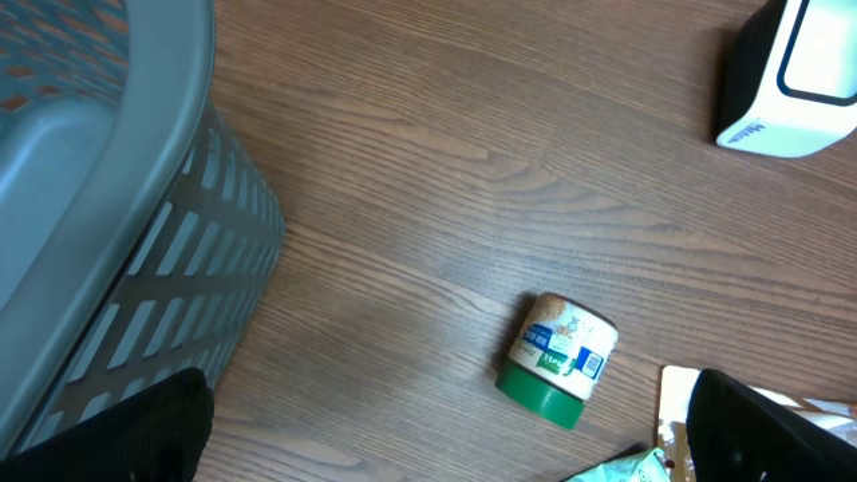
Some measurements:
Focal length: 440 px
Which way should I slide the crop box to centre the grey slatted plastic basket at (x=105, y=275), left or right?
Left
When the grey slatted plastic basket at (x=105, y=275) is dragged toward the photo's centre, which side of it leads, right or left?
Right
